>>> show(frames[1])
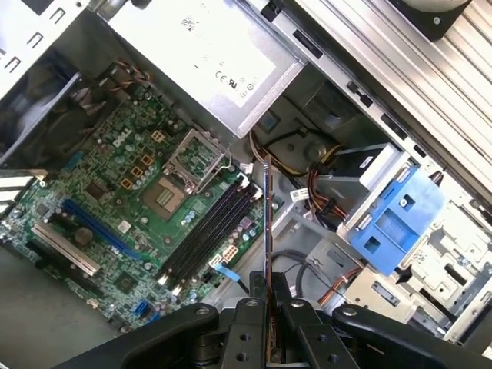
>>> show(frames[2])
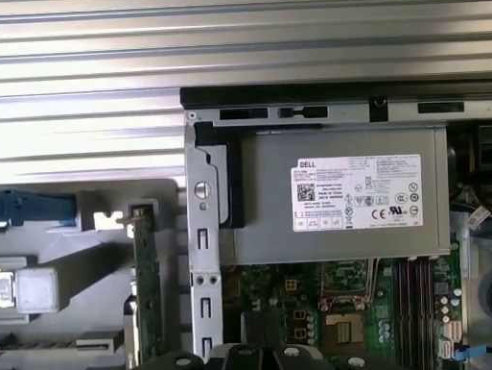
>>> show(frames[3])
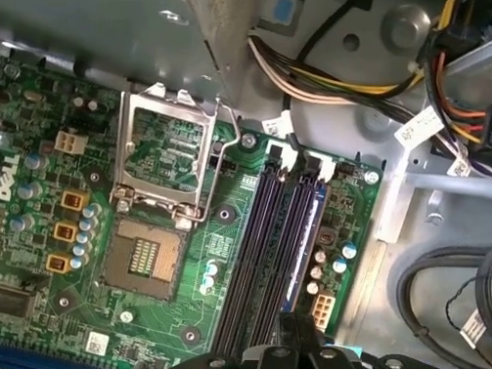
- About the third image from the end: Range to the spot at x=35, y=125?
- About 0.216 m
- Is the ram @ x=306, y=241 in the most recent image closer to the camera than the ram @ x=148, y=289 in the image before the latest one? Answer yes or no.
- Yes
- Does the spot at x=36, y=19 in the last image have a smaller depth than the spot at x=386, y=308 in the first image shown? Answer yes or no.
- Yes
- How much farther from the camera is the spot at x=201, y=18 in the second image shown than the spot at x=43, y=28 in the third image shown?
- 0.232 m
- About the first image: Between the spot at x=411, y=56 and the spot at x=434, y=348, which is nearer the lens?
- The spot at x=434, y=348
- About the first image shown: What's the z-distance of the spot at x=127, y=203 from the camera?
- About 0.364 m
